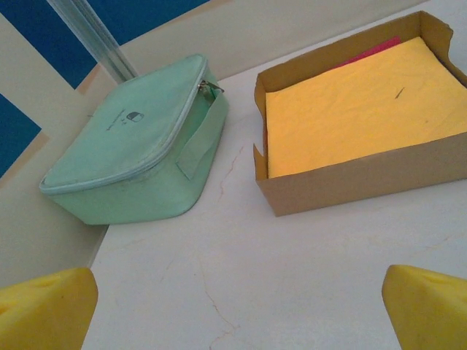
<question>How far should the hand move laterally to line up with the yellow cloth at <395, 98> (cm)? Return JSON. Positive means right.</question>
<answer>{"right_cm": 17.0}</answer>
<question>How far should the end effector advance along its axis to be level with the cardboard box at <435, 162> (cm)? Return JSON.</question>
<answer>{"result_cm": 14.1}</answer>
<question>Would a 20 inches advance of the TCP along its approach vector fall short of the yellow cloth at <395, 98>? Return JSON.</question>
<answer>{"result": false}</answer>
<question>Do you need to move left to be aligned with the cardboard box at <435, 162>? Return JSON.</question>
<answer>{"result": false}</answer>
